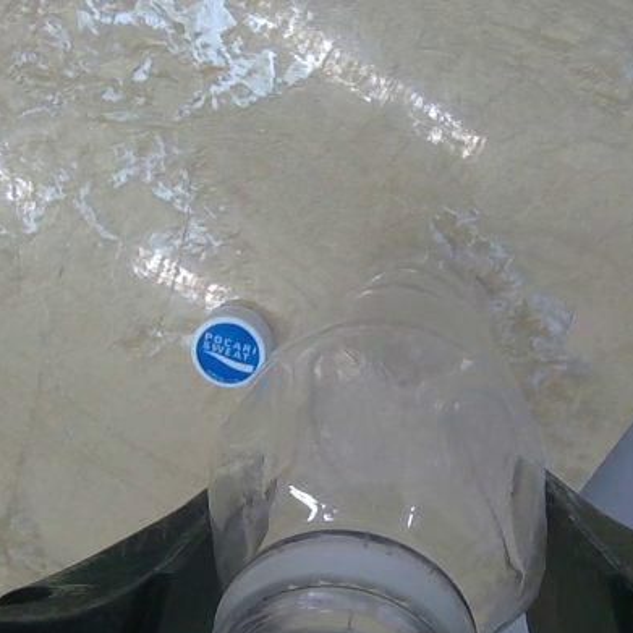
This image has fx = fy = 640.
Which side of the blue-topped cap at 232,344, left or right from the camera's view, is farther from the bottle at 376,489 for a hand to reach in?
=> Left.
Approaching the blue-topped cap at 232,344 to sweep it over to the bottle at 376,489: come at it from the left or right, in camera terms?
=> Left.
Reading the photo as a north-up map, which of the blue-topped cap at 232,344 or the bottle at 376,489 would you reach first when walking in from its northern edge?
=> The blue-topped cap.
